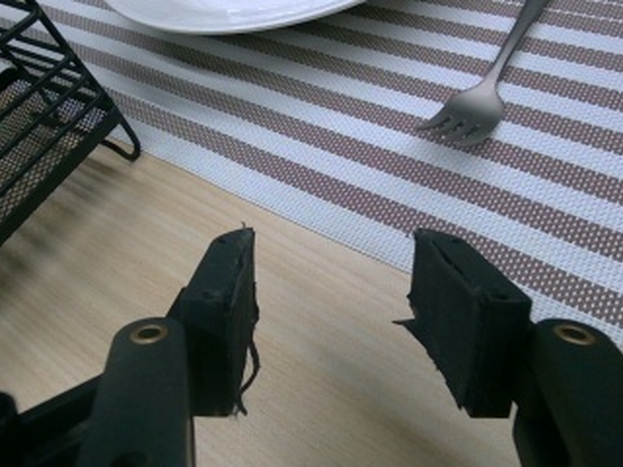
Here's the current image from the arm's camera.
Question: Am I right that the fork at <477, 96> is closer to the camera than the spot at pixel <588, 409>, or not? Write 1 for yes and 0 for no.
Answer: 0

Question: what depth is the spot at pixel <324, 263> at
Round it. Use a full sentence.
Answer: Looking through the camera, the spot at pixel <324, 263> is about 16 centimetres away.

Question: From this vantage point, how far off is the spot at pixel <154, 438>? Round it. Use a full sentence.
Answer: Relative to the camera, the spot at pixel <154, 438> sits at a depth of 5 centimetres.

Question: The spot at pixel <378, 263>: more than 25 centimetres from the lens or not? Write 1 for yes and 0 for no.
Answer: 0

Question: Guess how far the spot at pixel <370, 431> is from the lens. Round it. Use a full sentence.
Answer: The range from the camera to the spot at pixel <370, 431> is 13 centimetres.

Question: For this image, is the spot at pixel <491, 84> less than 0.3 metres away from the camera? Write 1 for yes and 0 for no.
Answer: 1

